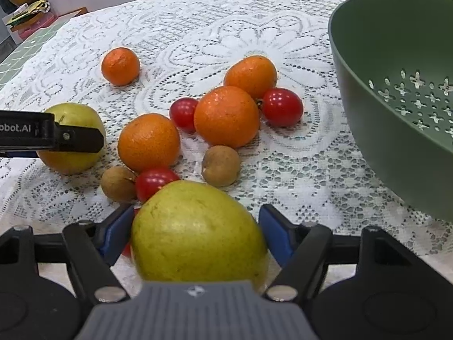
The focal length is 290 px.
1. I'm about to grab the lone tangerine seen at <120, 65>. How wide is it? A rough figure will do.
4cm
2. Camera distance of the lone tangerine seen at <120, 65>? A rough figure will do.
30cm
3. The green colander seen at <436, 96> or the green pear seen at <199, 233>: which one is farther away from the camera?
The green colander
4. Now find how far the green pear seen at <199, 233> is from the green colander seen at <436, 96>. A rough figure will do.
24cm
